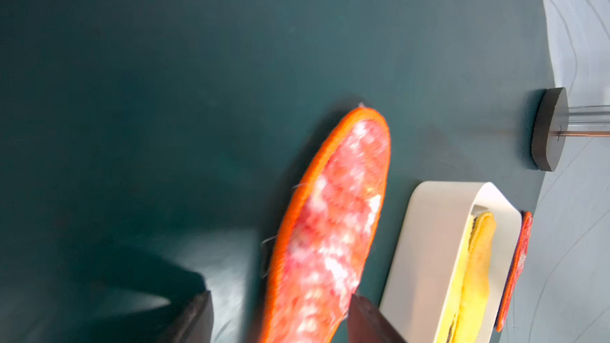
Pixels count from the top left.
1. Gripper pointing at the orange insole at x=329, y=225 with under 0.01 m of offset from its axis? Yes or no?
no
